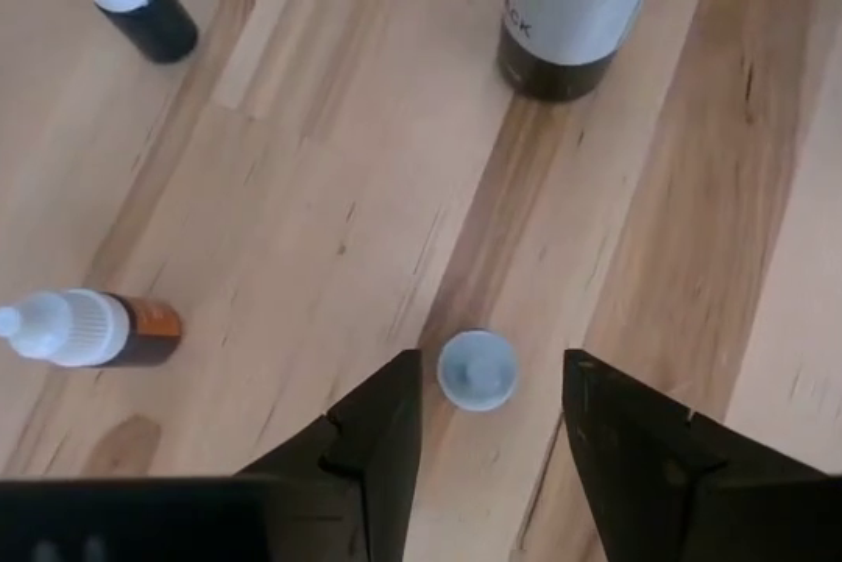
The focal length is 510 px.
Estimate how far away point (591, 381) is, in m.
0.087
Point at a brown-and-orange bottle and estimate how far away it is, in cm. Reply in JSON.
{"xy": [86, 331], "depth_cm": 11.2}
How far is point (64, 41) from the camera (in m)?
0.159
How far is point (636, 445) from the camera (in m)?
0.071
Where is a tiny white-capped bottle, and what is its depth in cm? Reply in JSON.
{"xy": [477, 370], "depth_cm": 10.2}
